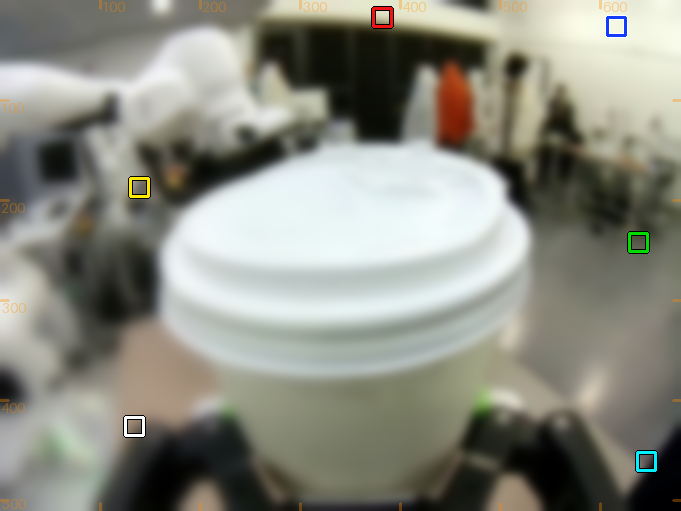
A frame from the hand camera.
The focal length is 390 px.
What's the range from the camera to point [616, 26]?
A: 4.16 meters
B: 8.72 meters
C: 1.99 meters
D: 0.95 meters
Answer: A: 4.16 meters
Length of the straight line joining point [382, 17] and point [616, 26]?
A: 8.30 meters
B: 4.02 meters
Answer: B: 4.02 meters
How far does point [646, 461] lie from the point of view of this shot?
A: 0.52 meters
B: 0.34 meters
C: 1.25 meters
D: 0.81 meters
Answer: C: 1.25 meters
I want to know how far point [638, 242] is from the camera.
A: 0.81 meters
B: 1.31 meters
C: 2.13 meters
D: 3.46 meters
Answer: D: 3.46 meters
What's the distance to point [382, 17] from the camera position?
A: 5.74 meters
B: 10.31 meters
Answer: A: 5.74 meters
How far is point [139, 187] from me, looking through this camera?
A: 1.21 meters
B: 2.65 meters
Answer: B: 2.65 meters
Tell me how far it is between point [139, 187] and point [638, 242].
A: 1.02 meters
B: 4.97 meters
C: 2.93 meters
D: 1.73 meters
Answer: B: 4.97 meters
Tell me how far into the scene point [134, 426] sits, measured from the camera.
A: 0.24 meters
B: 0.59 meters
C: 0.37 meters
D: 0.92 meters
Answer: B: 0.59 meters
